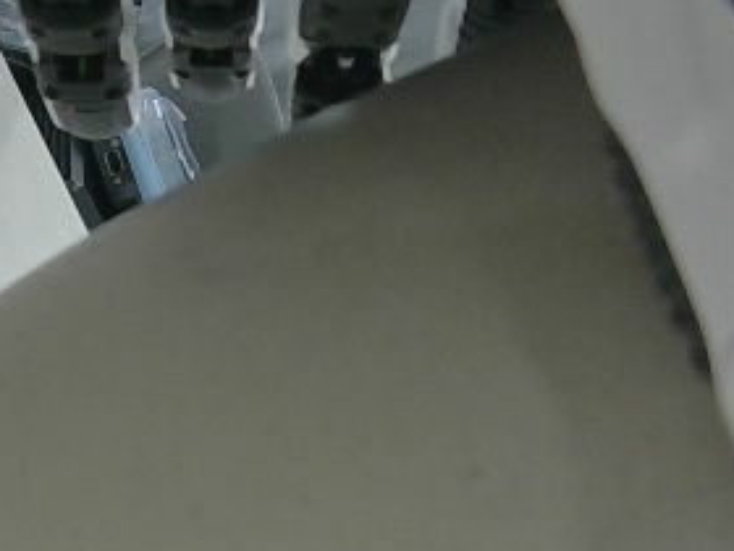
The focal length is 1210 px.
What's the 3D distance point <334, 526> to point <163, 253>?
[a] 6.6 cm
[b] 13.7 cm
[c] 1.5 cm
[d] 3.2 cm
[d]
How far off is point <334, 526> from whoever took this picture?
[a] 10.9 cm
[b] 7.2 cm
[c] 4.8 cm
[a]
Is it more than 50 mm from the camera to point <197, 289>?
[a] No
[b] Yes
[b]
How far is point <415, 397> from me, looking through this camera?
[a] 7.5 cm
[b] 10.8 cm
[b]
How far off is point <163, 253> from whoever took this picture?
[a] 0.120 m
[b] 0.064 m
[a]
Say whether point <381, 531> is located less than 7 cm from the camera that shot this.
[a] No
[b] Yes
[a]
